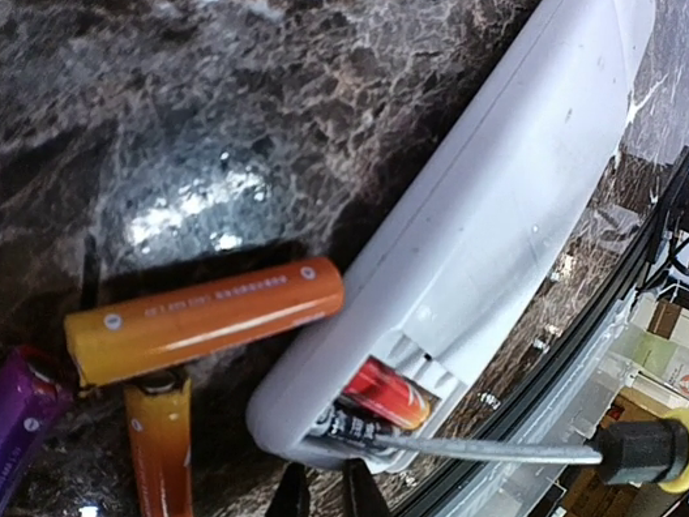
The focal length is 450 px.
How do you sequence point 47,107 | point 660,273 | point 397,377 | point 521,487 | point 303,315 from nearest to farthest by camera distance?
1. point 47,107
2. point 303,315
3. point 397,377
4. point 521,487
5. point 660,273

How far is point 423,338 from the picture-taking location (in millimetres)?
83

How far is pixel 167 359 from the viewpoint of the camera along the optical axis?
0.056 m

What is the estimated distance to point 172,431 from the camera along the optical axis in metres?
0.061

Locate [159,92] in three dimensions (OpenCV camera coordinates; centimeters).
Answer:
(-2.3, -2.1, 5.1)

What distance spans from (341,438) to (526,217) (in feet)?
0.197

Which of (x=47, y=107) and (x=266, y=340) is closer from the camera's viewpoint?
(x=47, y=107)

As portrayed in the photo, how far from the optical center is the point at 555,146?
0.087 metres

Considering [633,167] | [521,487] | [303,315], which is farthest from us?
[521,487]

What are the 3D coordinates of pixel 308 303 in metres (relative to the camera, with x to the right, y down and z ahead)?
(-0.006, 0.007, 0.069)

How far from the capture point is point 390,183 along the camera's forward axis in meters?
0.085

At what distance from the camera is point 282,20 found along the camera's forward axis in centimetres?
5.7

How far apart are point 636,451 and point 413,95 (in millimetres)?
83

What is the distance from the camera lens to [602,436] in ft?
0.253

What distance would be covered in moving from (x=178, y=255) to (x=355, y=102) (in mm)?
38

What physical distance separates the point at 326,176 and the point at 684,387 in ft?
2.570

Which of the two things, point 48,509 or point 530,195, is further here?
point 530,195

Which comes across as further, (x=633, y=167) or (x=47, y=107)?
(x=633, y=167)

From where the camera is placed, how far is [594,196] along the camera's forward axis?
179mm

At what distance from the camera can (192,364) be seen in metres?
0.071

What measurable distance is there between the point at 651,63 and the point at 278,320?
25.2 cm

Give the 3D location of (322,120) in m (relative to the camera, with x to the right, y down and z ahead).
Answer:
(-0.003, -0.022, 0.069)

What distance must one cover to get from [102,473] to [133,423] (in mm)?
19
